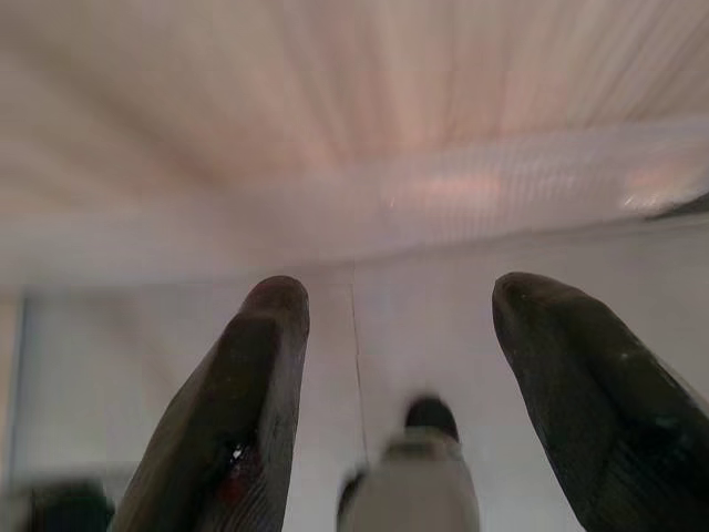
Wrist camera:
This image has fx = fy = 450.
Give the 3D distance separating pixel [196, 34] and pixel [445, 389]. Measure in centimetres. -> about 52.5 centimetres
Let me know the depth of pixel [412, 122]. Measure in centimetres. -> about 35.7 centimetres
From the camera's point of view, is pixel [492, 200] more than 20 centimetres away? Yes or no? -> yes
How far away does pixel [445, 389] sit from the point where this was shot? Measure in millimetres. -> about 617 millimetres
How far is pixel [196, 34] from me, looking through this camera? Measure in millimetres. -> about 255 millimetres
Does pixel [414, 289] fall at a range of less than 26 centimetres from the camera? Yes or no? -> no
